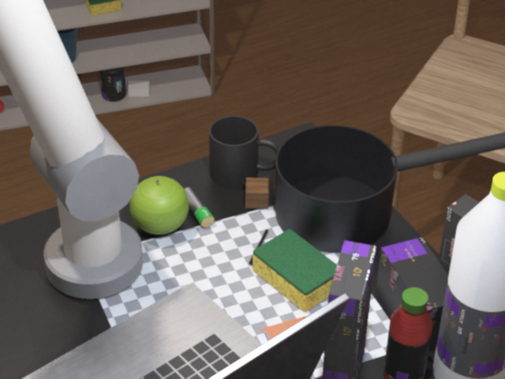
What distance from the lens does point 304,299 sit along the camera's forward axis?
1.48m

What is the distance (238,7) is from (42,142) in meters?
2.56

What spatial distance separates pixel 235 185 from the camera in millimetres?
1684

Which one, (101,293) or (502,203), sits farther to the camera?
(101,293)

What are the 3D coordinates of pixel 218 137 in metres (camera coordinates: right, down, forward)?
(-0.050, -0.077, 1.703)

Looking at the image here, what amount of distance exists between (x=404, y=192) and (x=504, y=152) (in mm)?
623

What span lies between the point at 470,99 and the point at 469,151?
1.13 meters

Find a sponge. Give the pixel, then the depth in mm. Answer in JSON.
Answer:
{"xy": [295, 269], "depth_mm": 1507}

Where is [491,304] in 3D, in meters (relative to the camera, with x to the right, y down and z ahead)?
(0.269, 0.129, 1.285)

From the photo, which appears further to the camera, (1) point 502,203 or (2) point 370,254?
(2) point 370,254

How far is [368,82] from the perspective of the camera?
3.54m

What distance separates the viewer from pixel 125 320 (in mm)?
1470

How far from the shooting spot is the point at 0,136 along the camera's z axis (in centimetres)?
331.0

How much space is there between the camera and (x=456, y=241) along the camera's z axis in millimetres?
1278

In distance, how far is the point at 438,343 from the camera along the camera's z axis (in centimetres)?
139.0

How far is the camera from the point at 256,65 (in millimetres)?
3602

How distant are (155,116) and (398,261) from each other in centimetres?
201.6

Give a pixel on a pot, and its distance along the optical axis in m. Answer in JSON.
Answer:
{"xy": [349, 177], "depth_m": 1.701}

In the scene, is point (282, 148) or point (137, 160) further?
point (137, 160)
